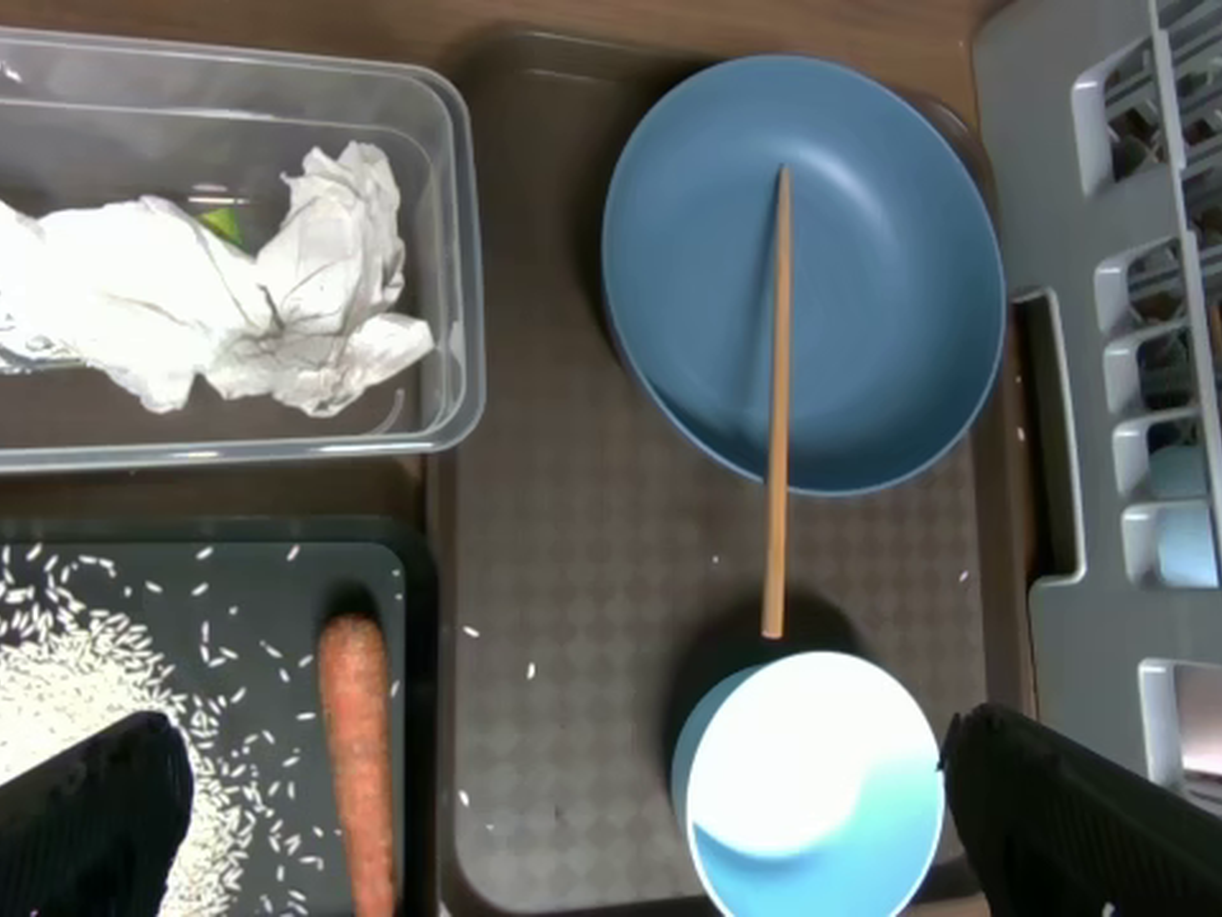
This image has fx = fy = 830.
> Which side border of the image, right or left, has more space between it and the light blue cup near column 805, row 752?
left
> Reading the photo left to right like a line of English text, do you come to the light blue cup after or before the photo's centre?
after
